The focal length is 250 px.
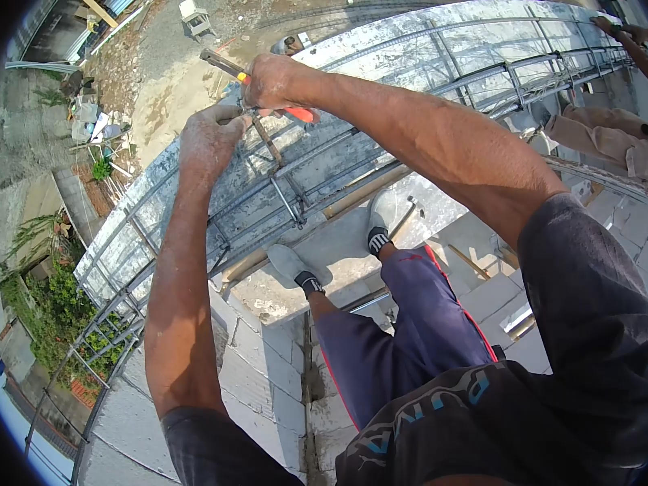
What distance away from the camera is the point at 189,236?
22.7cm

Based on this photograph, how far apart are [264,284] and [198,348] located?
88.7 centimetres

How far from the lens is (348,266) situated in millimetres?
1074

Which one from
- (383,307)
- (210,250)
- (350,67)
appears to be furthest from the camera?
(383,307)

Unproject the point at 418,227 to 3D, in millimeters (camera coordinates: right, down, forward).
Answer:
(403, -67, 1012)

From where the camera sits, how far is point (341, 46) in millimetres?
315

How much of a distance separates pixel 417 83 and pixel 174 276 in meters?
0.451

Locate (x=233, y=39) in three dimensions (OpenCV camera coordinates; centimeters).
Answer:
(-237.5, -502.2, 433.5)

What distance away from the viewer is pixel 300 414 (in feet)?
3.261

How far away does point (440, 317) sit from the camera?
18.92 inches

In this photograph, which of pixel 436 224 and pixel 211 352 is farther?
pixel 436 224

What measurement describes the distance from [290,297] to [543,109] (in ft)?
5.102

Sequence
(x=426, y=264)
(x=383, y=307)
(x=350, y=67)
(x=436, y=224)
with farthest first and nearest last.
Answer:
(x=383, y=307), (x=436, y=224), (x=426, y=264), (x=350, y=67)

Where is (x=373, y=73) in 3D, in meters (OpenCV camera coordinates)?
(0.078, -0.280, 0.336)

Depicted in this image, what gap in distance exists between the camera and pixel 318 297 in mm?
901

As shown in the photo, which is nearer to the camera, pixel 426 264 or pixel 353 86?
pixel 353 86

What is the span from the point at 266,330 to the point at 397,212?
2.795ft

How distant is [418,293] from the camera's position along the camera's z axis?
21.18 inches

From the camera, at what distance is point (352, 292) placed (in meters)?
1.179

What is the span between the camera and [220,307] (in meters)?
0.983

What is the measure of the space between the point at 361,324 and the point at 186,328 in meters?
0.589

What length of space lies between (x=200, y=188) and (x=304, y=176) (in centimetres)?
19.9

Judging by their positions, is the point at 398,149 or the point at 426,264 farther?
the point at 426,264
